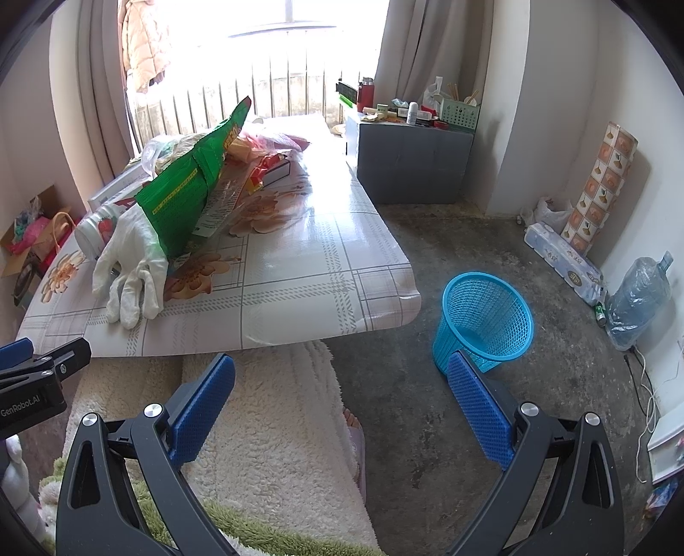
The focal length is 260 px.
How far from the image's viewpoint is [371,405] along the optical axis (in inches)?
24.21

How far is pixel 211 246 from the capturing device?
10.74 inches

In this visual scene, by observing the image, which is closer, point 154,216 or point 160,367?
point 154,216

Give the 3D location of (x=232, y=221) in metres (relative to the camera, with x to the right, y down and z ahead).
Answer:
(-0.134, -0.076, 0.305)

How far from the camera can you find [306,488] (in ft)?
0.515

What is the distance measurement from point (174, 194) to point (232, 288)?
10.1 cm

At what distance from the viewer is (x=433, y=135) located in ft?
3.208

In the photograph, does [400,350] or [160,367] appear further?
[400,350]

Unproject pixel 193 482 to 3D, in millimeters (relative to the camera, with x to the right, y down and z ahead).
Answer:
(-117, 160, 140)

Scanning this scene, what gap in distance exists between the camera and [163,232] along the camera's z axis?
0.602 feet

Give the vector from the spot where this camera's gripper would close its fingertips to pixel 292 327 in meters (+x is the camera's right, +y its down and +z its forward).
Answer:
(-0.039, -0.001, 0.075)

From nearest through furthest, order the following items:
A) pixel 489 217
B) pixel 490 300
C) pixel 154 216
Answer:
pixel 154 216, pixel 490 300, pixel 489 217

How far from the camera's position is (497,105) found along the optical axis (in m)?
0.887

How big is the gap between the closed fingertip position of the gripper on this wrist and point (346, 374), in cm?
58.4

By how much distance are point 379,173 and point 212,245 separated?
0.995 metres

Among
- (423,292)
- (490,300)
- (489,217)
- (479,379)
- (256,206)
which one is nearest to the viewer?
(479,379)

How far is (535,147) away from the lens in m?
0.907

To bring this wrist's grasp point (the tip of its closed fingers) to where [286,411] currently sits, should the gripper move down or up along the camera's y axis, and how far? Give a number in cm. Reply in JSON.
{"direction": "down", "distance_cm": 7.3}

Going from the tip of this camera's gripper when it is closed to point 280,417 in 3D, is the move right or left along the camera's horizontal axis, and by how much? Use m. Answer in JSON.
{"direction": "left", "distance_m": 0.050}

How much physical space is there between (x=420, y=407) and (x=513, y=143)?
118.7cm

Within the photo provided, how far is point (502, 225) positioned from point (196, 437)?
1.485 meters

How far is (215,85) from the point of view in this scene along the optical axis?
158.8 cm

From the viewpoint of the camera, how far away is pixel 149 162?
0.293 metres

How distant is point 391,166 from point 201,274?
105.0 cm

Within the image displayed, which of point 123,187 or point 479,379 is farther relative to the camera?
point 123,187

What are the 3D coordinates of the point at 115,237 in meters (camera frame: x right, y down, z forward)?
(-0.279, -0.056, 0.236)

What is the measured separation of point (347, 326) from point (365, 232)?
0.392 ft
